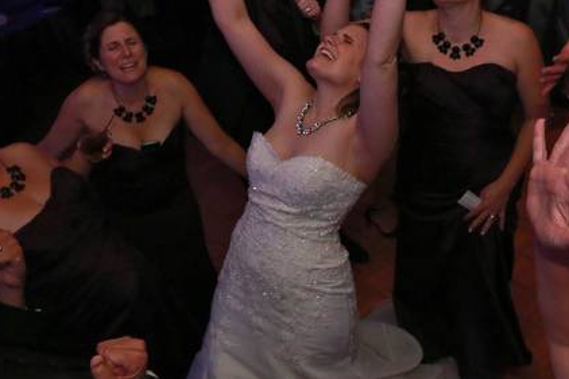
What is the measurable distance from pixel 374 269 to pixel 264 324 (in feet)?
4.60

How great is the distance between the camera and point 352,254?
3.42 meters

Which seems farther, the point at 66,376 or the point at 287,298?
the point at 287,298

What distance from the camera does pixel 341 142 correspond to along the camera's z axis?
191 cm

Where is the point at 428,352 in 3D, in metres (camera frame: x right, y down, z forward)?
(0.58, 0.64, 2.57)

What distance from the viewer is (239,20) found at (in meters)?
2.25

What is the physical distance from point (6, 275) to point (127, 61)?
857 millimetres

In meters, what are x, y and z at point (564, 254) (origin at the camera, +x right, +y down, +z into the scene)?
(0.45, 0.10, 1.01)

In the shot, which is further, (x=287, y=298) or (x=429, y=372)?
(x=429, y=372)

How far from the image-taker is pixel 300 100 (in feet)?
6.99

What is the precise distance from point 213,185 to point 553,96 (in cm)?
254

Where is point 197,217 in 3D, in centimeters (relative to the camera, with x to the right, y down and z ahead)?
(-36, 11, 261)

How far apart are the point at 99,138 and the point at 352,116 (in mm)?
975

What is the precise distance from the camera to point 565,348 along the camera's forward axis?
1.11 metres

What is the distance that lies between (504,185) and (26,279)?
5.29 ft

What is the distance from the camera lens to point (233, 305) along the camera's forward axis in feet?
7.03

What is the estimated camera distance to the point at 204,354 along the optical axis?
2.23 meters

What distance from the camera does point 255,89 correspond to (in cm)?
292

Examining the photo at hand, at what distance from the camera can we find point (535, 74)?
2.06 metres

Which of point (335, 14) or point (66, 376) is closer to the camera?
point (66, 376)

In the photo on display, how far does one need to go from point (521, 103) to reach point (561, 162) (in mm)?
1198

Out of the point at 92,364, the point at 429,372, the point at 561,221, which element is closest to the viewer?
the point at 561,221

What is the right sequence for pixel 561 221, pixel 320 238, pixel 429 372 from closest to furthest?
1. pixel 561 221
2. pixel 320 238
3. pixel 429 372
